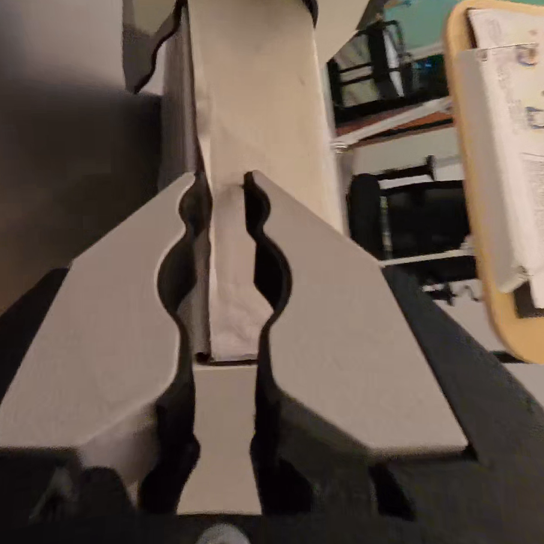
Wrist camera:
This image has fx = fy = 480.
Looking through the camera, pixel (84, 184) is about 0.21 meters away.
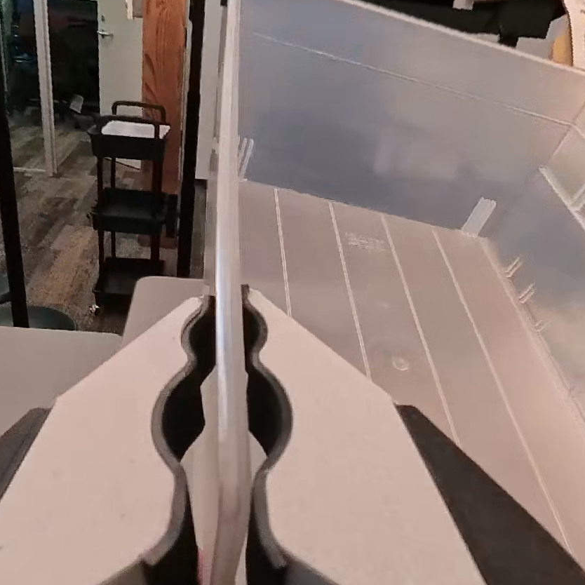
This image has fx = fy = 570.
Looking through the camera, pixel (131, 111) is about 2.78 meters away.
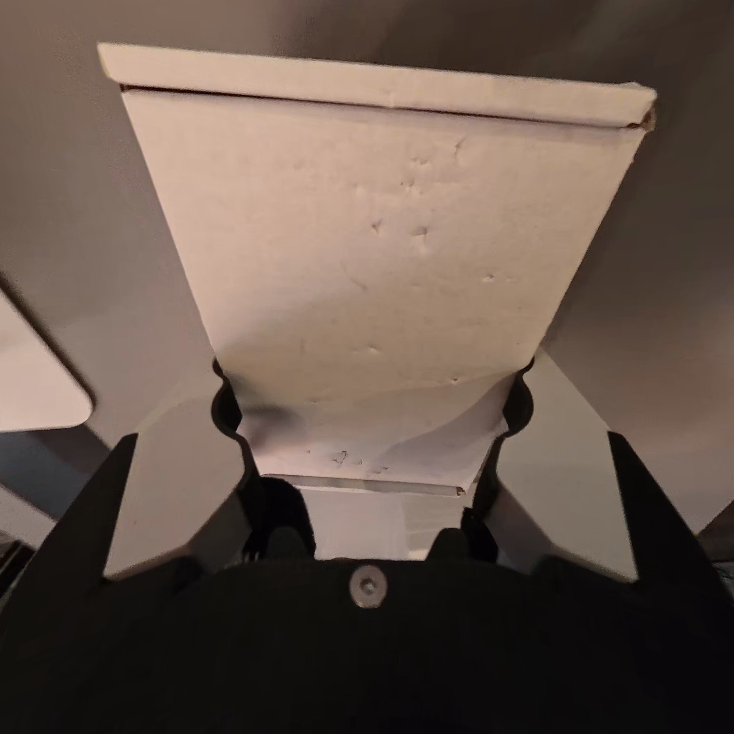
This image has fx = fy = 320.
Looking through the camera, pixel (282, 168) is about 0.07 meters away.
